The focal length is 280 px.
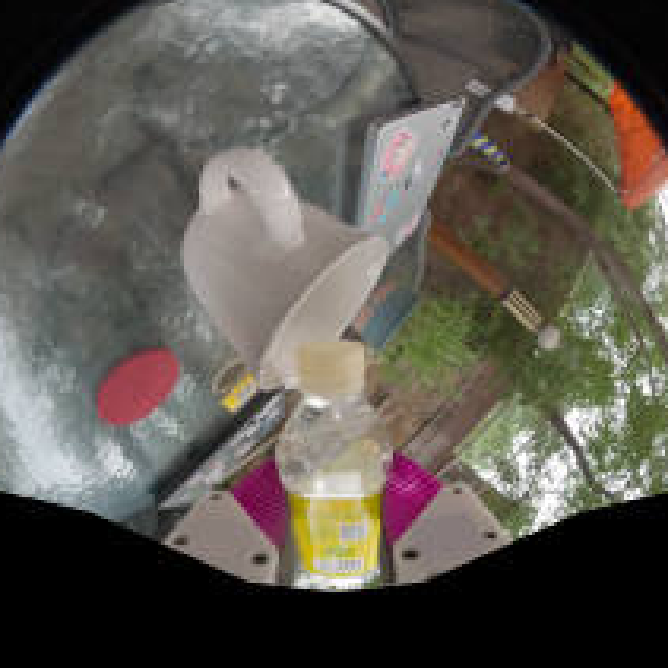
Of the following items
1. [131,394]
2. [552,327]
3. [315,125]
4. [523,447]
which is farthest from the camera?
[523,447]

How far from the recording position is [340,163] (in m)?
0.21

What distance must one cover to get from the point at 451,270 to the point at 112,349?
10.516 feet

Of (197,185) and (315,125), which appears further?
(315,125)

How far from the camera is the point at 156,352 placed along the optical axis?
7.17 inches

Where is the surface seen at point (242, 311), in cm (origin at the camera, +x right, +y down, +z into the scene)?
(-3.7, -0.9, 10.8)

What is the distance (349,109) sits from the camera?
0.16 m

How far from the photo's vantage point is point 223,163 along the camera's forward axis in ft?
0.29

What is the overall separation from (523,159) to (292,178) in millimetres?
3764

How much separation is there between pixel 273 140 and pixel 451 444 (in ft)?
12.48

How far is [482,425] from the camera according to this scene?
3060 millimetres

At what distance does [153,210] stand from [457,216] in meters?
3.37

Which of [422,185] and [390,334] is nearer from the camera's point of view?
[422,185]

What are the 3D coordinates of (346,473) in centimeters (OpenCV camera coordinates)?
(0.5, 5.1, 9.2)

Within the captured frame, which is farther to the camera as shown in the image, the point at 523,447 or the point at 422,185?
the point at 523,447

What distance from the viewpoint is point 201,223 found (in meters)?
0.12

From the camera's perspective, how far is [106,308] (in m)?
0.12

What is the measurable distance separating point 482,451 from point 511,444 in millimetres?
420

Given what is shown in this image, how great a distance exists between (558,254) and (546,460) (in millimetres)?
2706

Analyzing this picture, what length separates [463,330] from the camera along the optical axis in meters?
0.49

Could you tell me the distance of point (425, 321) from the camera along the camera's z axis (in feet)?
1.60

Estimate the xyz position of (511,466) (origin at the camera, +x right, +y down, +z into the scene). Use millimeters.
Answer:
(2450, 1825, 2893)

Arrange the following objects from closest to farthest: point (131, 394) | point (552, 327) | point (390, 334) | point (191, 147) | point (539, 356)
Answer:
point (191, 147) → point (131, 394) → point (390, 334) → point (552, 327) → point (539, 356)
